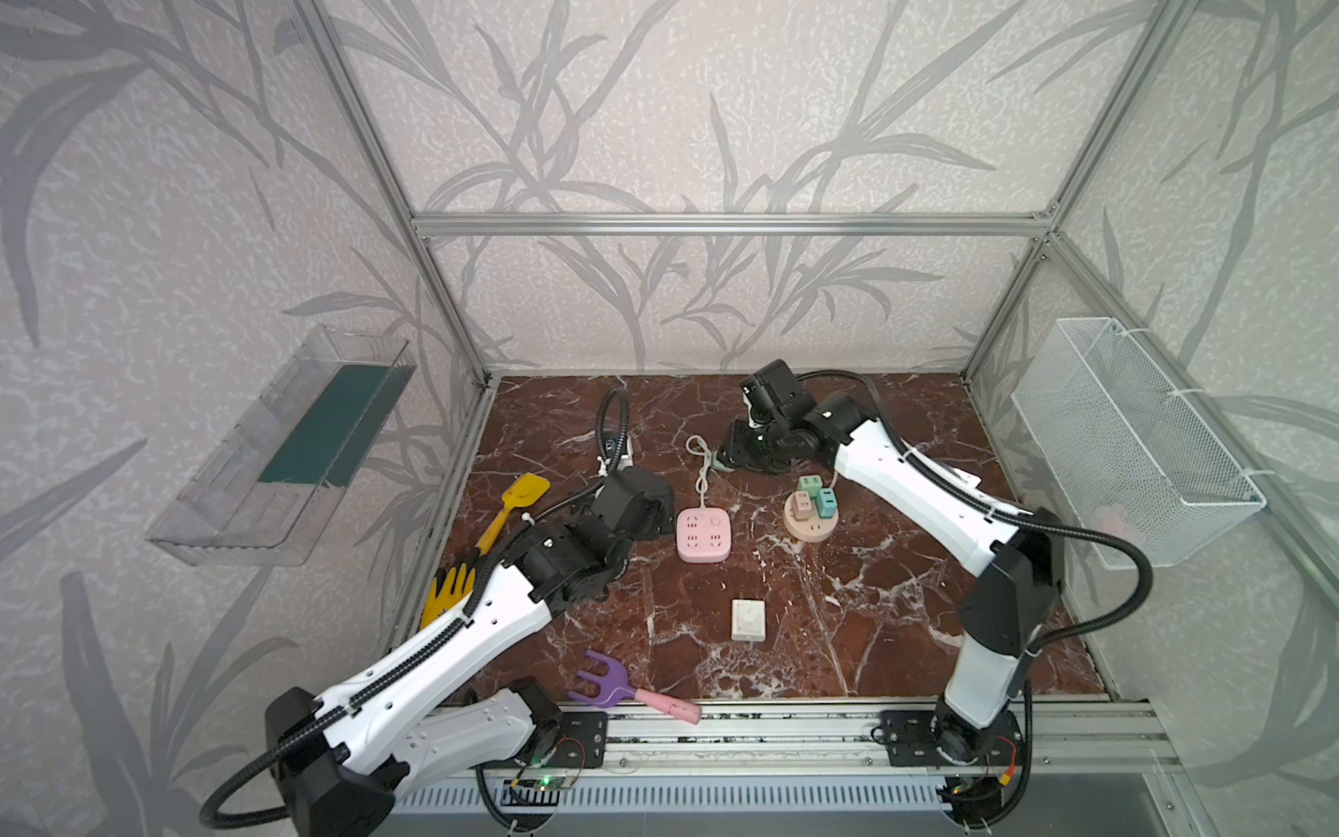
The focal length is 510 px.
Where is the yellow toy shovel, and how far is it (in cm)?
(519, 493), 101.5 cm
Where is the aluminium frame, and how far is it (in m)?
(425, 227), 0.957 m
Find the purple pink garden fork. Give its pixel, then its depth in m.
(614, 691), 0.780 m
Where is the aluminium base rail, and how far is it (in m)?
(1065, 742), 0.767 m
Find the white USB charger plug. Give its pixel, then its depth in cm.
(747, 619), 84.4 cm
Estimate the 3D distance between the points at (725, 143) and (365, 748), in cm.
92.3
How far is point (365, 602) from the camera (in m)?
0.869
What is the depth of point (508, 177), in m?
0.914
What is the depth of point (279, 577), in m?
0.696
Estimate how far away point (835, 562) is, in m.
0.940
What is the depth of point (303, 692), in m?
0.408
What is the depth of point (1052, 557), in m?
0.486
